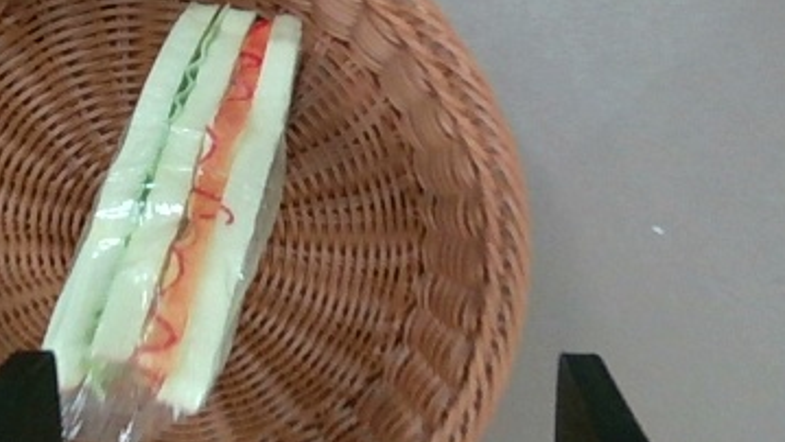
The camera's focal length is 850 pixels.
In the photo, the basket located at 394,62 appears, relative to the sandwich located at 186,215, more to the right.
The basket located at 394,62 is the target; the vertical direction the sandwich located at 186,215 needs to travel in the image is up.
